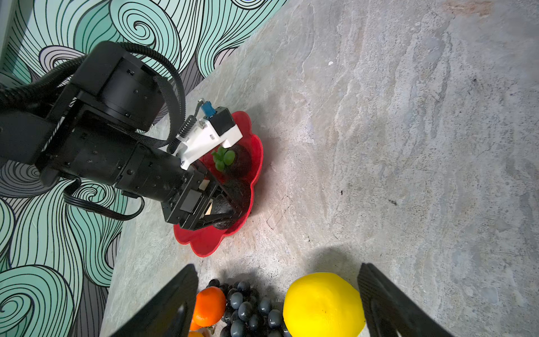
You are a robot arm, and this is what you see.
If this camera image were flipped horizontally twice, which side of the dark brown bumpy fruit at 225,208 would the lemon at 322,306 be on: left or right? right
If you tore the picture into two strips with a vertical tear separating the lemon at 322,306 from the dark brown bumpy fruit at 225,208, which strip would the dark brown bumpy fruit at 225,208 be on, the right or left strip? left
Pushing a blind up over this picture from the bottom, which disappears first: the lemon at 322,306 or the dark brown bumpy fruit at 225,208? the lemon
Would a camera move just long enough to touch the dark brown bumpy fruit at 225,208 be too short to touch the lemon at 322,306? no
